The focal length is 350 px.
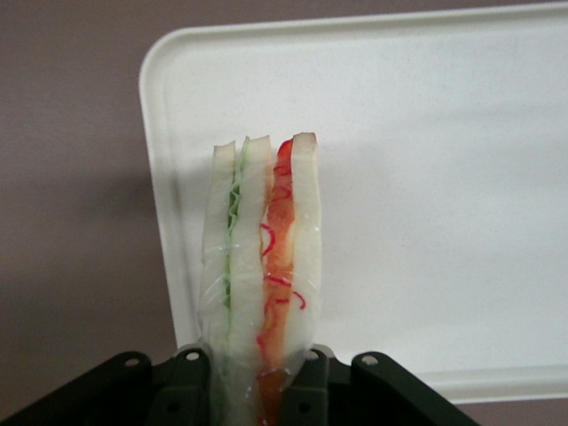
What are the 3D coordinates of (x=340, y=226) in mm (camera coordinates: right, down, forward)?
(37, 6, 237)

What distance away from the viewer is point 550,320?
0.253 meters

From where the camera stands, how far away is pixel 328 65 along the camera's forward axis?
0.215 meters

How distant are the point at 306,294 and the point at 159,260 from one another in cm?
15.1

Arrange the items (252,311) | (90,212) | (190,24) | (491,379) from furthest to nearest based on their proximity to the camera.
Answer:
(491,379) → (90,212) → (190,24) → (252,311)

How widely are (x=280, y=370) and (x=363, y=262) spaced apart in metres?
0.142

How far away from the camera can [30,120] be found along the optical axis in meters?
0.224

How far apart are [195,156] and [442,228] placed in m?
0.175

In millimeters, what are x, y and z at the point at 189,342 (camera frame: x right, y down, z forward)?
(-72, 92, 254)

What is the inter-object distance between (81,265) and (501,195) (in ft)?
0.979

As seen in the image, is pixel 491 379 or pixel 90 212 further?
pixel 491 379

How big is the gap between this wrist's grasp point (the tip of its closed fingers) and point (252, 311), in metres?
0.044

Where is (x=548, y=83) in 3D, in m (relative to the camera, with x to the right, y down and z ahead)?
(0.166, -0.085, 0.218)

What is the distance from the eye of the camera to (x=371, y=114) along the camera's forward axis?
0.221 metres

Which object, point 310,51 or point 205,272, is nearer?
point 205,272

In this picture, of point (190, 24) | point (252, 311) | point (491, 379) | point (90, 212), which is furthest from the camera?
point (491, 379)

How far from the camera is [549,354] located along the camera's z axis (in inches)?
10.18

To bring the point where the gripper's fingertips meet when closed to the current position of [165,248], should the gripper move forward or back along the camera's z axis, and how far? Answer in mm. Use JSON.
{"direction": "forward", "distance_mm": 75}

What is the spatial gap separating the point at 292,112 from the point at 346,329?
0.159 meters

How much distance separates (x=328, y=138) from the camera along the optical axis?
22.5 centimetres

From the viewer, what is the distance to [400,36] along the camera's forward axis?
0.211 m

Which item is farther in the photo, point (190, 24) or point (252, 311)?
point (190, 24)

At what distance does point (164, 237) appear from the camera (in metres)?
0.236

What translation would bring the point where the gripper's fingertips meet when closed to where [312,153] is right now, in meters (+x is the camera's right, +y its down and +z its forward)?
(0.025, -0.083, 0.002)

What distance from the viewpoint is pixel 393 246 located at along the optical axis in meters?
0.240

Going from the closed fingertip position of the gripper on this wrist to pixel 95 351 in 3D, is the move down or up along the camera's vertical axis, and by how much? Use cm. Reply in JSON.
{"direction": "down", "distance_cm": 5.0}

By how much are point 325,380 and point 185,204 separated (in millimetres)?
164
